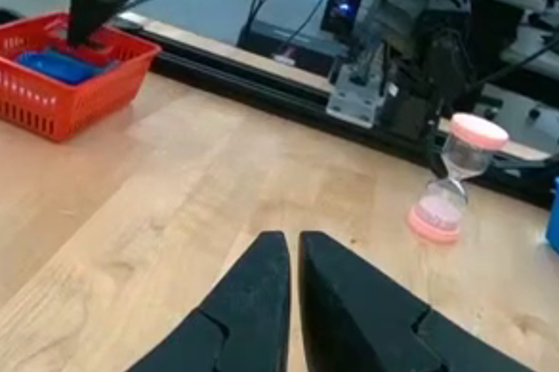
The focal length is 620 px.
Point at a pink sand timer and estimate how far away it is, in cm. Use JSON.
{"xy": [476, 138], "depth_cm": 46.9}
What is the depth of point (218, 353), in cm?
6.4
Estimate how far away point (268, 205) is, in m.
0.487
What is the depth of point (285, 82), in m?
0.698
